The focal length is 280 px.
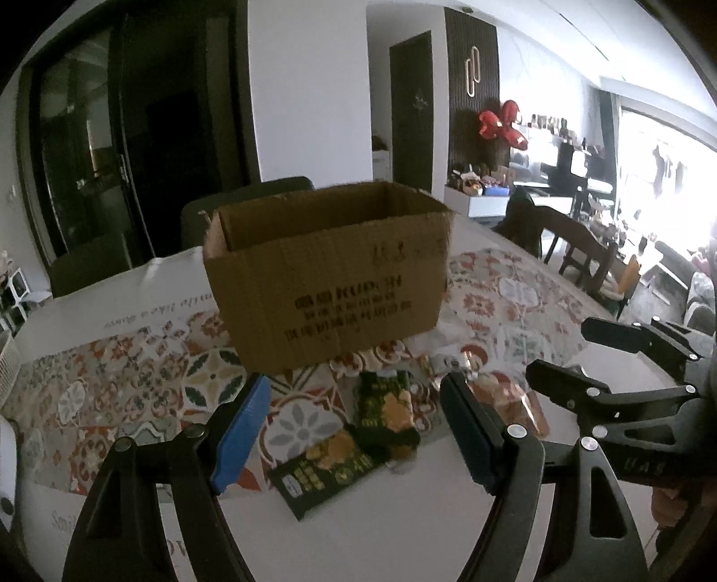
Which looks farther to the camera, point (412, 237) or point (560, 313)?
point (560, 313)

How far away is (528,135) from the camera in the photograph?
2197 millimetres

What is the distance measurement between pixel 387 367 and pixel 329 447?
0.113 metres

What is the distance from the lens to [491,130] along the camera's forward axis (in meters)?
2.020

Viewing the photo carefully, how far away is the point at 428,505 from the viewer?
0.554 feet

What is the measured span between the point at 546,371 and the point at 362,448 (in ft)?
0.499

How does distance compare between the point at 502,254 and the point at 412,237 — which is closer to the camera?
the point at 412,237

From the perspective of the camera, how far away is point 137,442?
7.92 inches

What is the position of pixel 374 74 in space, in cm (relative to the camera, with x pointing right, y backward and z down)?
(26.5, -280.3, -315.6)

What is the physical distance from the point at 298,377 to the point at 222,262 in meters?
0.148

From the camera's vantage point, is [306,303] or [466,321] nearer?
[306,303]

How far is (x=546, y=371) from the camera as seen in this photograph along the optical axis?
118mm

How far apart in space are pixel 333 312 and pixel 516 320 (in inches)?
10.20

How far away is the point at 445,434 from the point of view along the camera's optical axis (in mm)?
221

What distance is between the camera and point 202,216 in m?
0.593

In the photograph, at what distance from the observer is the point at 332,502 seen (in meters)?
0.177

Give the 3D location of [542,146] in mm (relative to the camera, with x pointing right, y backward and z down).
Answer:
(2247, -2325, -1896)

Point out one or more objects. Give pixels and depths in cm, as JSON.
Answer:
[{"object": "shiny copper-coloured packet", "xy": [505, 402], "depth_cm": 20.4}, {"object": "dark chair", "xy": [251, 193], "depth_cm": 63.0}, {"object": "open-topped cardboard box", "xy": [326, 278], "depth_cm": 23.2}]
